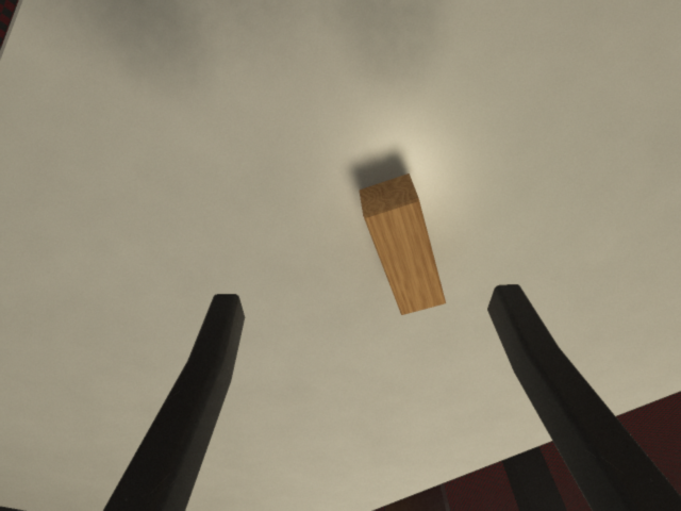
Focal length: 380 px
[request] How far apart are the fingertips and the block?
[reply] around 0.088 m
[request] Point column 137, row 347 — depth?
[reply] around 0.316 m
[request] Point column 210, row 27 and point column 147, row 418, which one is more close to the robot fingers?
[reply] point column 210, row 27
